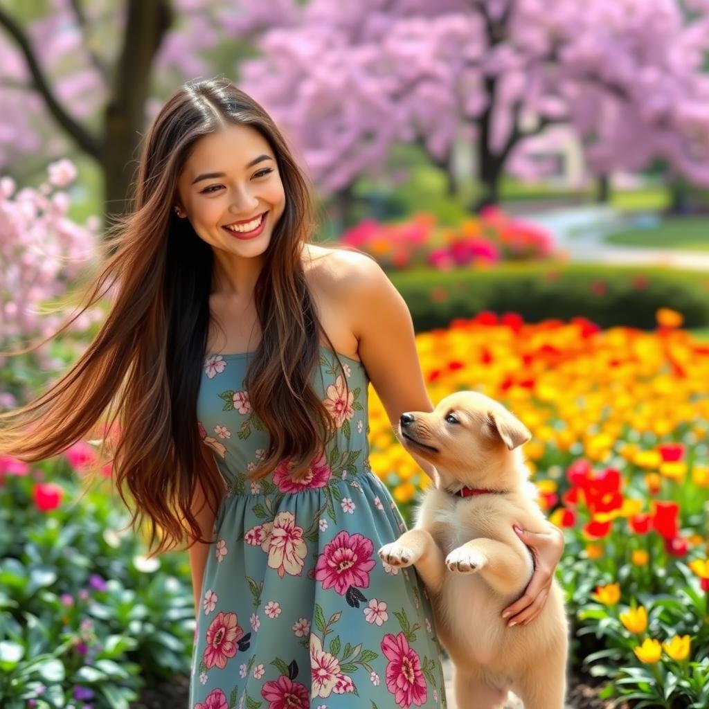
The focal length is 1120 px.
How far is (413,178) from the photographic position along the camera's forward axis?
28.5 meters

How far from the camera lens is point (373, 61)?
19.8 metres

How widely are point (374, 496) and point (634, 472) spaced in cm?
253

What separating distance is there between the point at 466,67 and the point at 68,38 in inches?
383

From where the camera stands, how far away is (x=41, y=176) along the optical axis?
2414 centimetres

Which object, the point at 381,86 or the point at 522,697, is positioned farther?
the point at 381,86

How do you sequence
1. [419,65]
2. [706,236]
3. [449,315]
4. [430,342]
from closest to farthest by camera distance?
[430,342] → [449,315] → [419,65] → [706,236]

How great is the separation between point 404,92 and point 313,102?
1.61 meters

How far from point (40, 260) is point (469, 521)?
10.7 ft

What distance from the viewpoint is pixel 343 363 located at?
2742 mm

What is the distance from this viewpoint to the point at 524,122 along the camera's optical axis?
115 ft

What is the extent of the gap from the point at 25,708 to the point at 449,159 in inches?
802

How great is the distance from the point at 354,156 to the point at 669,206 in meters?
20.3

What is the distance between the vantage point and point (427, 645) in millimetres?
2680

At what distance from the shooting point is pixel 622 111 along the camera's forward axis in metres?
20.6

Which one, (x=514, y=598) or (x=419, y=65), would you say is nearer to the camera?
(x=514, y=598)

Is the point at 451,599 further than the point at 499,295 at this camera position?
No

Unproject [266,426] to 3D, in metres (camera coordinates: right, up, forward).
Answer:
(-0.21, -0.17, 2.66)

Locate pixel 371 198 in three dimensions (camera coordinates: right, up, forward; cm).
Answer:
(48, 439, 3139)

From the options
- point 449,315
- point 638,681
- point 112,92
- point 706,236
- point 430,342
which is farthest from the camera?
point 706,236

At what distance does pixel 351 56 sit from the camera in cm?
1939

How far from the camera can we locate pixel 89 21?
13.3 metres

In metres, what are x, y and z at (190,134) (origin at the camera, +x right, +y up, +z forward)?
(-0.39, 0.52, 2.65)
